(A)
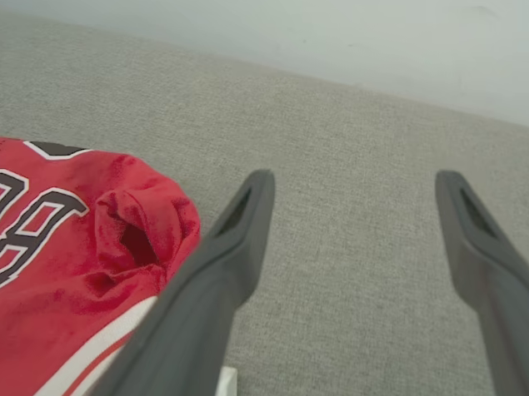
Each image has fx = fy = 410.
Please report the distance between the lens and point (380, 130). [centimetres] 37.4
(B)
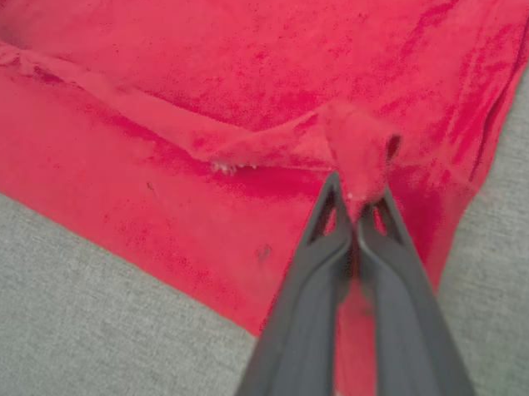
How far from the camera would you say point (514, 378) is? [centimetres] 12.6
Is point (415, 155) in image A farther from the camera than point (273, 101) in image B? yep
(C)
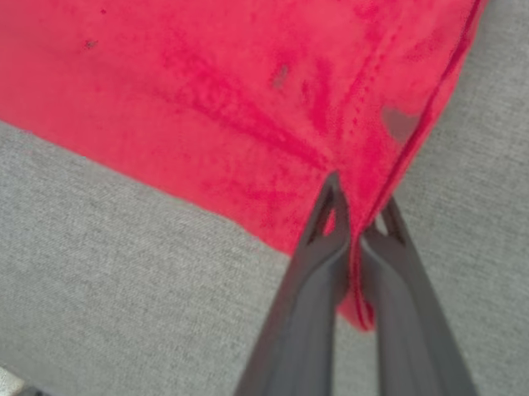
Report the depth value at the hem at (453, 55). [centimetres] 13.1
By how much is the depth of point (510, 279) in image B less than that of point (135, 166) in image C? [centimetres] 4.1
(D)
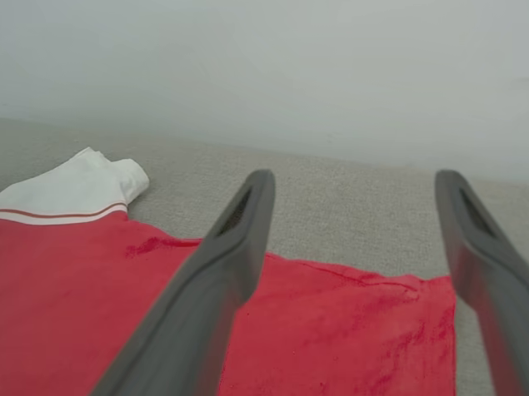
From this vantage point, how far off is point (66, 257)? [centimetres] 36.5
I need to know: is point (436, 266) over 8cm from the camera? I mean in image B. yep
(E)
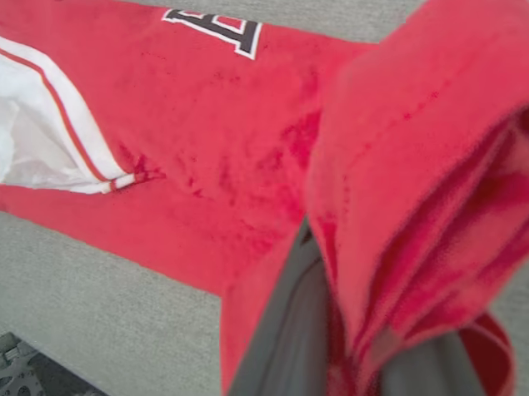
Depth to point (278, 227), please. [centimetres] 19.6
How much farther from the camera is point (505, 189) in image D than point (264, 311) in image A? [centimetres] 14.8
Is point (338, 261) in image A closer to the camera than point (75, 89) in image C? nope
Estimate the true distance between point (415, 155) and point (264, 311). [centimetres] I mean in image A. 19.8
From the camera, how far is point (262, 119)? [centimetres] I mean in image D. 65.6
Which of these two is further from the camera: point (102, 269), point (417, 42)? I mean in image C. point (102, 269)
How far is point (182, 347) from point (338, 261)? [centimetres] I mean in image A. 20.9
